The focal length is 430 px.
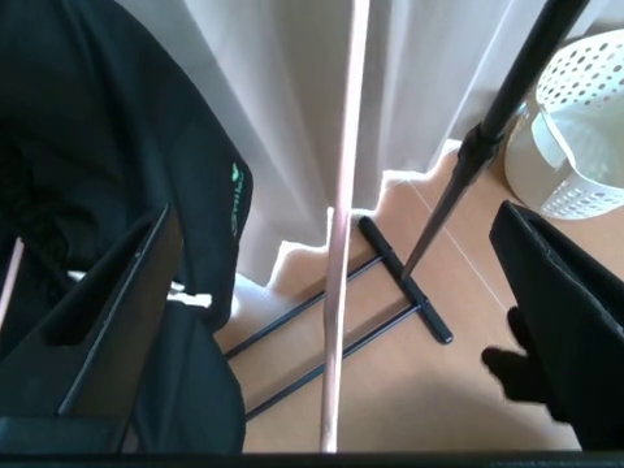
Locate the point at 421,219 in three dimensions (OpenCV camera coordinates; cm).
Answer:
(30.2, -4.2, 117.1)

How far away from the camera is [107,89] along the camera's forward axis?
0.847 feet

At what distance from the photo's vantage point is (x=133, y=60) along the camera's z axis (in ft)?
0.901

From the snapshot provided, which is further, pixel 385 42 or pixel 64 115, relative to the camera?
pixel 385 42

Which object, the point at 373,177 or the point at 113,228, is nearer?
the point at 113,228

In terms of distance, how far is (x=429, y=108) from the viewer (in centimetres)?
84.8

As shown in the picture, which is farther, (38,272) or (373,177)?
(373,177)

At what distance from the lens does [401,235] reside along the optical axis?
45.93 inches

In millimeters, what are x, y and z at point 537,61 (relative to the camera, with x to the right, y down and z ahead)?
(136, -104, 255)

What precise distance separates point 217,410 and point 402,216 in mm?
834

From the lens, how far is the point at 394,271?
3.672ft

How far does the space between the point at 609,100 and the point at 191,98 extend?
115.7 centimetres

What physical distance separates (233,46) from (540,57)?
0.251 meters

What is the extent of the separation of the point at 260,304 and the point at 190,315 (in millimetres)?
801

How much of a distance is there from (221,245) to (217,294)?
0.056m

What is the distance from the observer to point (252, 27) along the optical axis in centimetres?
40.1

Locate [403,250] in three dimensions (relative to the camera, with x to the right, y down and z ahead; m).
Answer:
(0.248, 0.044, 1.154)

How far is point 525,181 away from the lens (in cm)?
104.9

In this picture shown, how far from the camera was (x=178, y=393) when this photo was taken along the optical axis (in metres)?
0.378

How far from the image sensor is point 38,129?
0.213 metres

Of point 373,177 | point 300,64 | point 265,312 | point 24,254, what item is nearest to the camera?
point 24,254

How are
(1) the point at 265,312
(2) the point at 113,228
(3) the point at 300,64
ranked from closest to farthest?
(2) the point at 113,228, (3) the point at 300,64, (1) the point at 265,312

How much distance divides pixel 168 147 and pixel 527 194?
1011 mm
